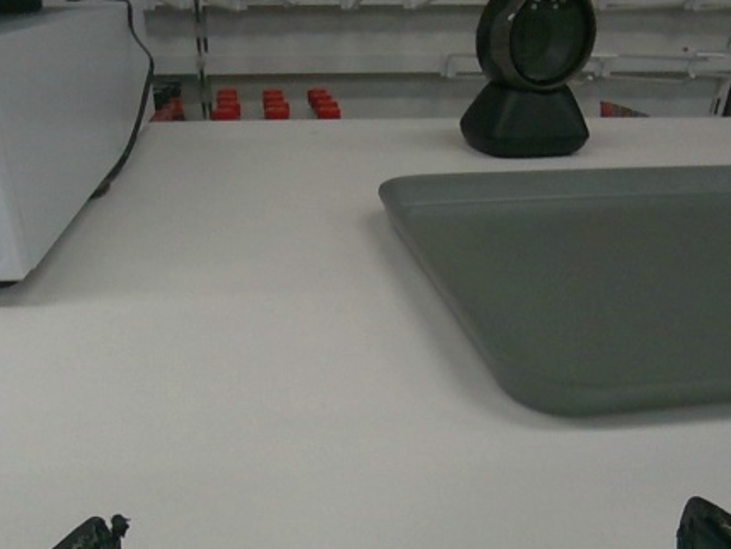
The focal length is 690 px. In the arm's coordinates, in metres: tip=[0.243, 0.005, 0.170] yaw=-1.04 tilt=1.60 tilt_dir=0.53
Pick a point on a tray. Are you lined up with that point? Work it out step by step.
Tray: pixel (597, 329)
Going straight down, the gripper lands: below the picture
Offset right in the picture ≈ 0.112 m
Offset up in the picture ≈ 0.205 m
Picture right, in the arm's axes = (cos(yaw), sin(yaw)) = (cos(-1.04), sin(-1.04)) = (0.506, -0.862)
Picture up, in the arm's axes = (-sin(yaw), cos(yaw)) = (0.862, 0.506)
Move = offset right × picture right + offset up × picture up = 0.112 × (0.506, -0.862) + 0.205 × (0.862, 0.506) = (0.233, 0.007) m
New position = tip + move = (0.243, 0.005) + (0.233, 0.007) = (0.476, 0.012) m
Distance to move = √(0.233² + 0.007²) = 0.233 m
Lined up (within 0.02 m)? 0.233 ≥ 0.02, so no
